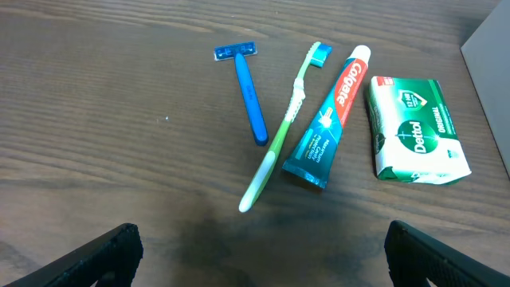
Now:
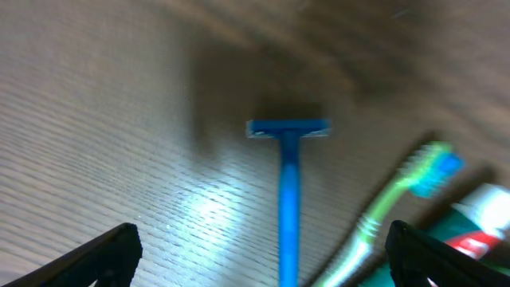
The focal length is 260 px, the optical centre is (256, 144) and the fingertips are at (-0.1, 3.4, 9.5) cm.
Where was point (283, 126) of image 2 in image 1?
[231, 44]
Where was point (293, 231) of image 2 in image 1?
[250, 85]
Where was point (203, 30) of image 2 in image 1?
[184, 30]
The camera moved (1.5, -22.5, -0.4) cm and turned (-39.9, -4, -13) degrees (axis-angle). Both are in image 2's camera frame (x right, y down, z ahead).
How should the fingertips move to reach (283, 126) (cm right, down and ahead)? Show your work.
Match in image 1: (231, 44)
Lens distortion: small
Corrected for the turn = (231, 44) rotated by (39.9, 4, 13) degrees = (314, -326)
Parallax in y = -326 − 126 = -452 px
Pixels from centre = -326 − 144 = -470 px
Depth = (focal length × move down − pixels from centre × move ahead) / parallax = (260 × (-22.5) − (-470) × (-0.4)) / (-452) = (-5850 − 188) / (-452) = -6038 / (-452) = 13.4 cm
Right of the camera = (x − centre x) × depth / focal length = (283 − 256) × 13.4 / 260 = 1.4 cm
Down from the camera = (y − centre y) × depth / focal length = (126 − 144) × 13.4 / 260 = -0.9 cm
From the fingertips = (right, down, depth) − fingertips = (1.4, -0.9, 13.4) − (-0.1, 3.4, 9.5) = (1.5, -4.3, 3.9) cm
Would the fingertips close on that exact spot? no
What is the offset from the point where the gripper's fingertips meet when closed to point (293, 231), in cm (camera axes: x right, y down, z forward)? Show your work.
Match in image 1: (250, 85)
Lens distortion: small
Corrected for the turn = (250, 85) rotated by (39.9, 4, 13) degrees = (322, -192)
Parallax in y = -192 − 231 = -423 px
Pixels from centre = -192 − 144 = -336 px
Depth = (focal length × move down − pixels from centre × move ahead) / parallax = (260 × (-22.5) − (-336) × (-0.4)) / (-423) = (-5850 − 134.4) / (-423) = -5984.4 / (-423) = 14.1 cm
Right of the camera = (x − centre x) × depth / focal length = (293 − 256) × 14.1 / 260 = 2.0 cm
Down from the camera = (y − centre y) × depth / focal length = (231 − 144) × 14.1 / 260 = 4.7 cm
From the fingertips = (right, down, depth) − fingertips = (2.0, 4.7, 14.1) − (-0.1, 3.4, 9.5) = (2.1, 1.3, 4.6) cm
Would the fingertips close on that exact spot? no
